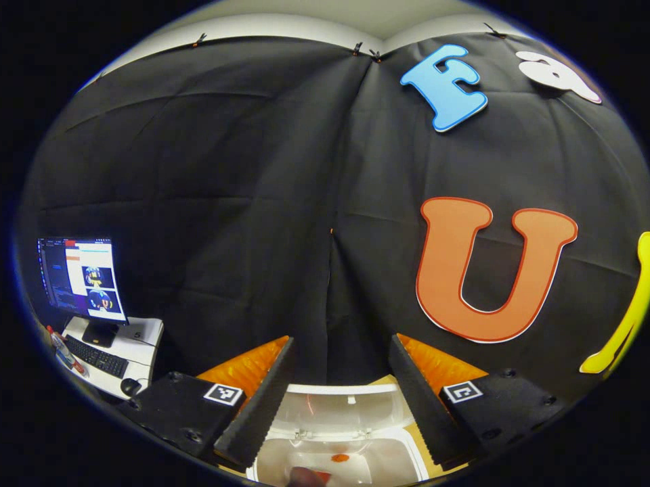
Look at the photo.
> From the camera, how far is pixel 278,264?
Roughly 62.9 cm from the viewpoint.
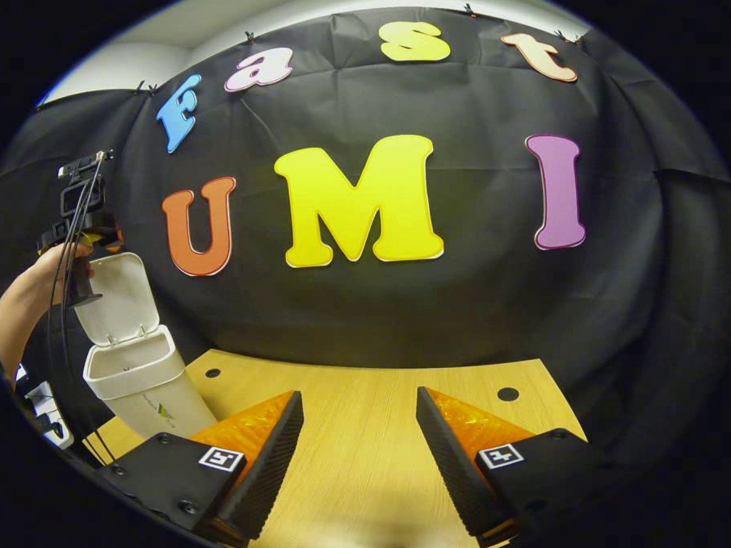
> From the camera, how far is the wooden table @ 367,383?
Roughly 62.1 cm from the viewpoint.
